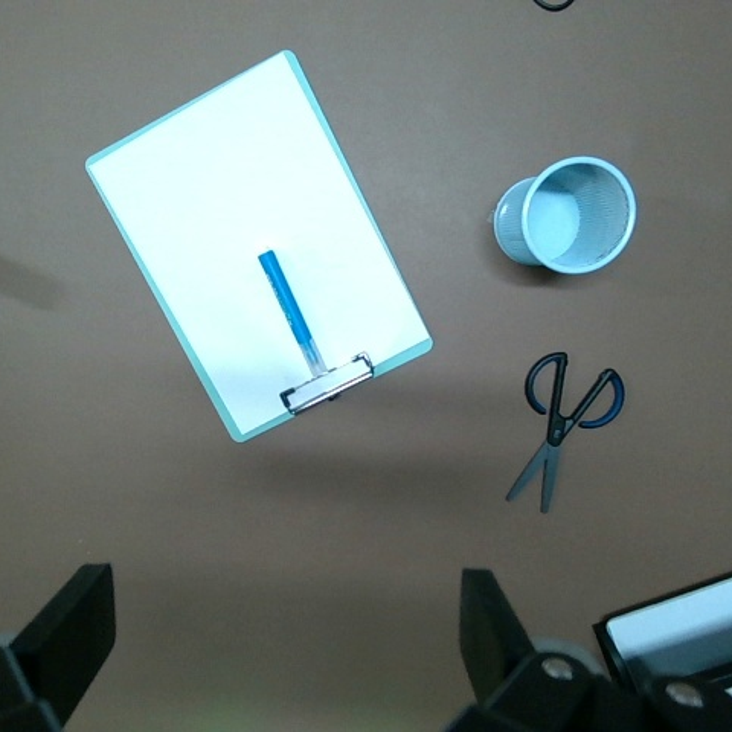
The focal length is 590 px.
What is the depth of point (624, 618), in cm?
59.6
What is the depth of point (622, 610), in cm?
61.5
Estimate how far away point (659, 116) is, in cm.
53.7
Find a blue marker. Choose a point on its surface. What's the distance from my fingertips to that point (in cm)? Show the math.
Where the fingertips would meet: at (292, 583), depth ≈ 16.4 cm
Blue marker: at (269, 260), depth ≈ 55.3 cm
Forward = object depth - fingertip depth = 55.3 - 16.4 = 38.9 cm
Right of the fingertips ≈ -4.8 cm
Down from the fingertips ≈ -16.2 cm
Distance = √(forward² + right² + down²) = √(38.9² + (-4.8)² + (-16.2)²) = 42.4 cm
